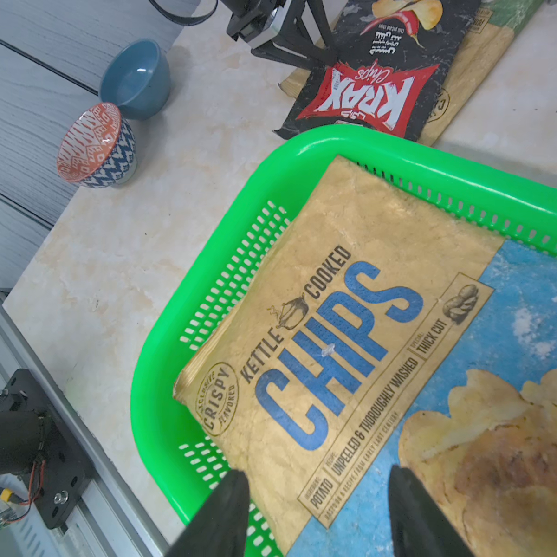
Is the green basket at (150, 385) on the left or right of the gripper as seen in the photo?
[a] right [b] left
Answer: b
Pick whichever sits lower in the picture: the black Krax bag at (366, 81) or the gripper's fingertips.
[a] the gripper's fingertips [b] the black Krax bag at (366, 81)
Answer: a
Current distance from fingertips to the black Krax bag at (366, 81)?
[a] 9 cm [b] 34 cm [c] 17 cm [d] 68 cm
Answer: b
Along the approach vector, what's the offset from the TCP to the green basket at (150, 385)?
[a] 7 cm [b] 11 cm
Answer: b
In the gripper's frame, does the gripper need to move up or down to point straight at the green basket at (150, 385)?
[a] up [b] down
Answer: b
